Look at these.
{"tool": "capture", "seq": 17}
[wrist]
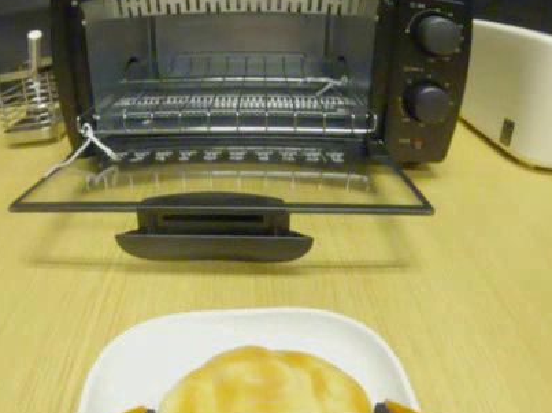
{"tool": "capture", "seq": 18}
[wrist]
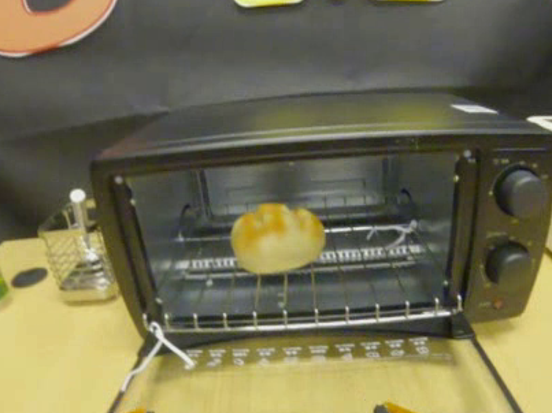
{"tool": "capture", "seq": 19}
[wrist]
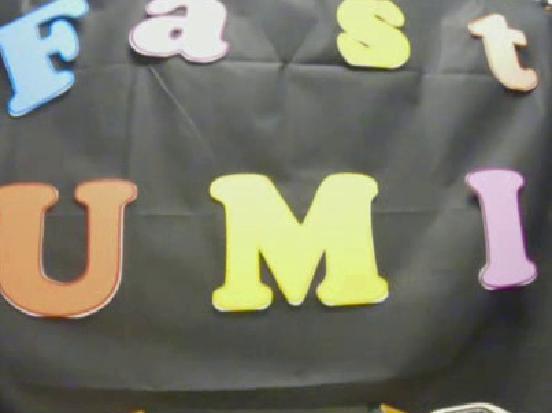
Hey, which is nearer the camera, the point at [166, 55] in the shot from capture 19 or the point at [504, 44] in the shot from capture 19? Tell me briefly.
Closer: the point at [166, 55] in the shot from capture 19

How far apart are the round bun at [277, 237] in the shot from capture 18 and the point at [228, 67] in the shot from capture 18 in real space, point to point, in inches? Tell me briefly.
~15.7 inches

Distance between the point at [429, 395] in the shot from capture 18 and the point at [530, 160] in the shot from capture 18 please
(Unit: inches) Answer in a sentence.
The distance is about 8.2 inches.

